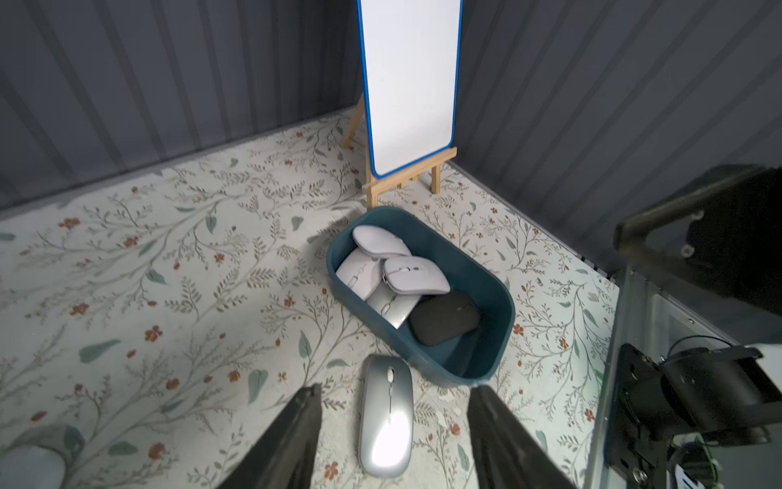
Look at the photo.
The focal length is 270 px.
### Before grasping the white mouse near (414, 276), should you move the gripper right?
Yes

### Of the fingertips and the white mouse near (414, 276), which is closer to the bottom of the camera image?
The fingertips

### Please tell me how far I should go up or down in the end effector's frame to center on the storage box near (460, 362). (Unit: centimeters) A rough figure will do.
21 centimetres down

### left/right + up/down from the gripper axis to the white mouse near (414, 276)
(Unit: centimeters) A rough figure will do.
3 centimetres right, 12 centimetres down

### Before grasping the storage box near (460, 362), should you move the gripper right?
Yes

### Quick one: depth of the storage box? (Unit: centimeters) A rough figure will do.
About 37 centimetres

